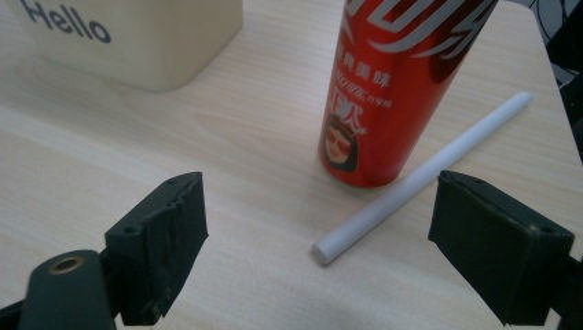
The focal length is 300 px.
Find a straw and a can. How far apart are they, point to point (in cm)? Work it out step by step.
Straw: pixel (425, 176), depth ≈ 19.2 cm
Can: pixel (392, 88), depth ≈ 12.6 cm
Difference in the image plane ≈ 5.9 cm
Depth difference = 19.2 - 12.6 = 6.6 cm
Distance = sqrt(difference in the image plane^2 + depth difference^2) = sqrt(5.9^2 + 6.6^2) = 8.9 cm
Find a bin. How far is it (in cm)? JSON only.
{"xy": [138, 35], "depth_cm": 19.6}
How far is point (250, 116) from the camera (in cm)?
22.5
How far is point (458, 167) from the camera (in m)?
0.207
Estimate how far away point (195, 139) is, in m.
0.208
